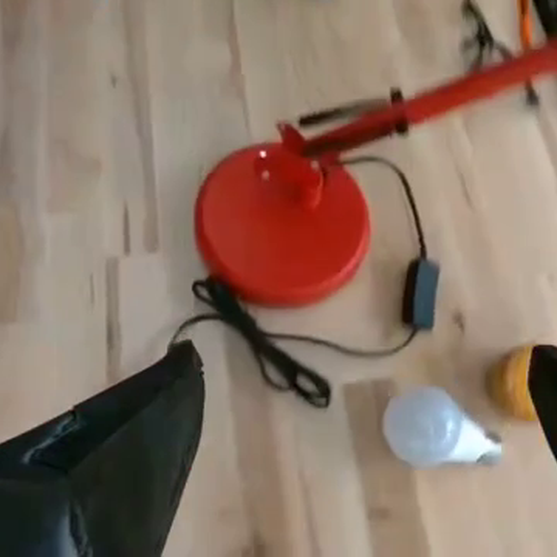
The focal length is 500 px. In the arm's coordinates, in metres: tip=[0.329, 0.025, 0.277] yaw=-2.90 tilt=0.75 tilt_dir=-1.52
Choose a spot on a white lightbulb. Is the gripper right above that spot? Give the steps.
White lightbulb: at (435, 426)
Going straight down, the gripper lands at: (273, 445)
Offset right in the image ≈ 0.112 m
Offset up in the image ≈ 0.012 m
Image right, in the arm's axes = (cos(yaw), sin(yaw)) = (cos(-2.90), sin(-2.90)) = (-0.971, -0.239)
Image up, in the arm's axes = (-sin(yaw), cos(yaw)) = (0.239, -0.971)
Move = offset right × image right + offset up × image up = 0.112 × (-0.971, -0.239) + 0.012 × (0.239, -0.971) = (-0.106, -0.038) m
New position = tip + move = (0.329, 0.025) + (-0.106, -0.038) = (0.223, -0.013) m
Distance to move = √((-0.106)² + (-0.038)²) = 0.113 m
Lined up (within 0.02 m)? 0.113 ≥ 0.02, so no
